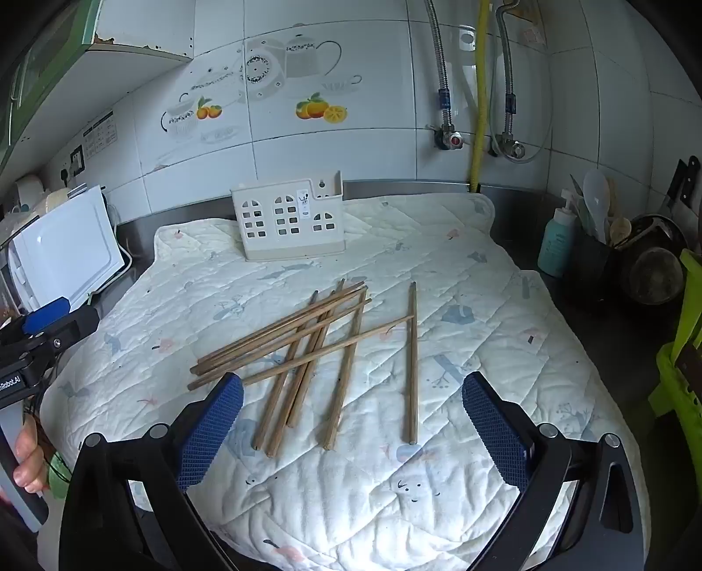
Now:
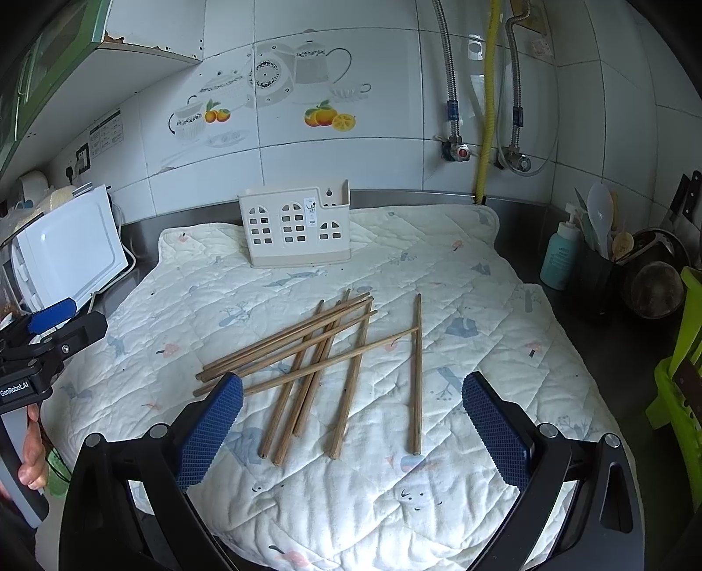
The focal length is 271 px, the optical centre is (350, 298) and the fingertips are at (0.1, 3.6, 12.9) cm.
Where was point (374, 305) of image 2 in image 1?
[368, 294]
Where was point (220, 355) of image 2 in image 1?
[214, 348]
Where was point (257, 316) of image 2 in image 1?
[252, 308]
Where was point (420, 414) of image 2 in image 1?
[416, 402]
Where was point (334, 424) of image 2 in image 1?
[328, 414]
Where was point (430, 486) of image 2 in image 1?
[427, 476]
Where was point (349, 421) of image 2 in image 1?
[343, 410]
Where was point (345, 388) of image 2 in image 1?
[339, 378]
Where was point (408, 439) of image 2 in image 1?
[404, 428]
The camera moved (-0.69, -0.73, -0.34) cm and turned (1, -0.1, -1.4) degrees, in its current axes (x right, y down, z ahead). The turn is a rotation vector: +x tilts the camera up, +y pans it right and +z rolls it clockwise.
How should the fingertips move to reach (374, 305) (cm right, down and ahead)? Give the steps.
Same point in image 1: (368, 294)
Lens distortion: small
With the camera's turn undone = (368, 294) rotated by (-1, 0.1, 1.4) degrees = (369, 299)
Parallax in y = 299 - 305 = -6 px, too small to triangulate
Depth by eye ≈ 37.1 cm
Right of the camera = (x - centre x) × depth / focal length = (374 - 350) × 37.1 / 271 = 3.3 cm
Down from the camera = (y - centre y) × depth / focal length = (305 - 298) × 37.1 / 271 = 1.0 cm
From the fingertips = (right, down, depth) - fingertips = (3.3, 1.0, 37.1) - (0.1, 3.6, 12.9) = (3.2, -2.6, 24.2) cm
Would the fingertips close on that exact spot? no
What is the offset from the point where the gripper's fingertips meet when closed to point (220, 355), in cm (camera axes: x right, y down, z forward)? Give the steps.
Same point in image 1: (214, 348)
Lens distortion: too large to triangulate
Depth by eye ≈ 29.8 cm
Right of the camera ≈ -15.8 cm
Down from the camera ≈ 6.8 cm
From the fingertips = (right, down, depth) - fingertips = (-15.8, 6.8, 29.8) - (0.1, 3.6, 12.9) = (-15.9, 3.2, 16.9) cm
Would the fingertips close on that exact spot? no
